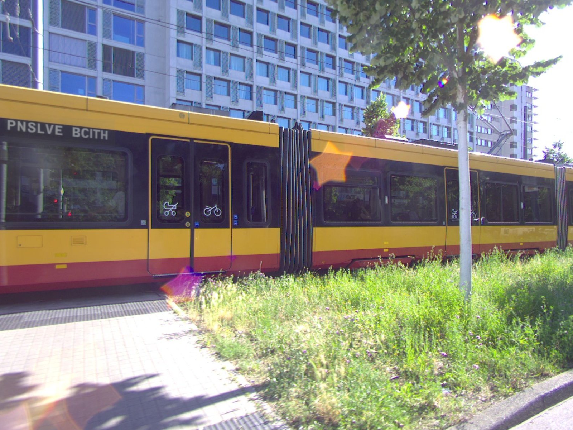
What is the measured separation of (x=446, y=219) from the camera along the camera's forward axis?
986 centimetres

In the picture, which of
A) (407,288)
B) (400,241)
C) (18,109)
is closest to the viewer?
(18,109)

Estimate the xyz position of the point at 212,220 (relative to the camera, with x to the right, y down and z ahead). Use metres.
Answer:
(-1.39, 0.11, 6.58)

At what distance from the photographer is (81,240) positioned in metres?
5.52

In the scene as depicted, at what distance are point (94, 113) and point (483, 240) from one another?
35.0ft

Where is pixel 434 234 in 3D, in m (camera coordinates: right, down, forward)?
(4.01, 0.51, 9.71)

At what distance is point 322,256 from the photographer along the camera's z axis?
7855 mm

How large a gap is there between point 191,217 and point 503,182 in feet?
32.7

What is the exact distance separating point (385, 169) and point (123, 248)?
245 inches

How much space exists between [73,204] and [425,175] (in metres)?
8.24

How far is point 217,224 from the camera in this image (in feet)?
21.7

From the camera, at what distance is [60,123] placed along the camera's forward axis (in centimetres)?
541

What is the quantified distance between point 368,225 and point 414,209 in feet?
5.73

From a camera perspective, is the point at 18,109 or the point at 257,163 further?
the point at 257,163

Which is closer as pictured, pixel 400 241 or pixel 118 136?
pixel 118 136

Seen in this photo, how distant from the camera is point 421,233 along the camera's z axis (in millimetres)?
9452

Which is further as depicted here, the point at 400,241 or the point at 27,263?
the point at 400,241

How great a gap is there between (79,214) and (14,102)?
72.0 inches

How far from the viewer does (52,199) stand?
216 inches

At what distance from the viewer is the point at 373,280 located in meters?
6.69

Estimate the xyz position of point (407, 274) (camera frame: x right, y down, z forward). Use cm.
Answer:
(258, 122, 764)

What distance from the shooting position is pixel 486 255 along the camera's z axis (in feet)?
29.3

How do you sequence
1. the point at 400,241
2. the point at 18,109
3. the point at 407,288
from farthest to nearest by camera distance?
the point at 400,241, the point at 407,288, the point at 18,109
